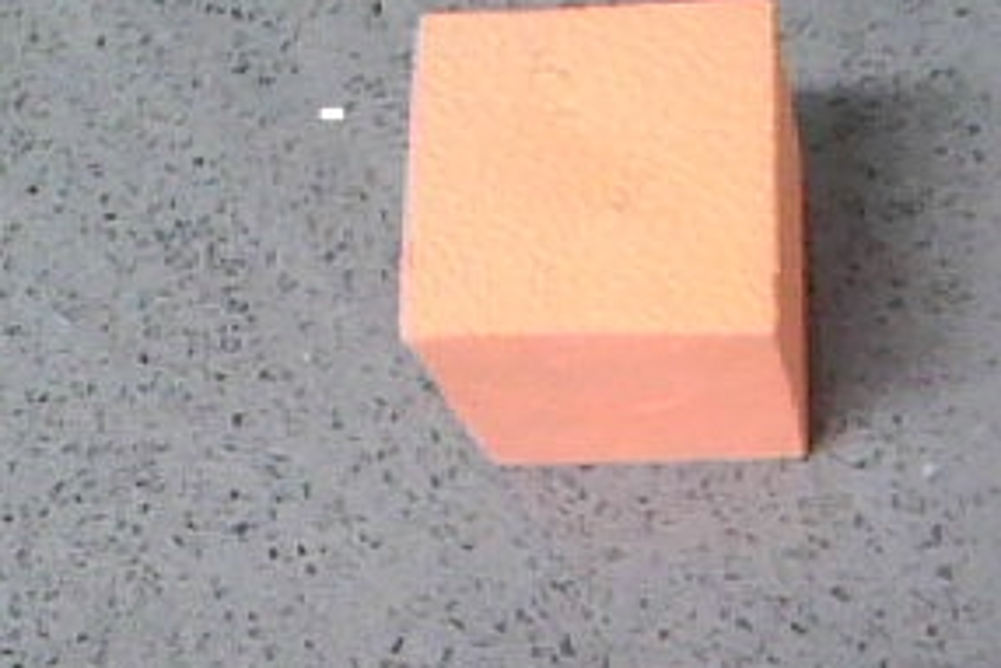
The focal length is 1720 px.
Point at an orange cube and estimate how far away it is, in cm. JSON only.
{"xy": [603, 292], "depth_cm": 26.9}
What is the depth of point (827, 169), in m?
0.34
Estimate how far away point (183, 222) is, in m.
0.35
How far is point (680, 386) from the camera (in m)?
0.29
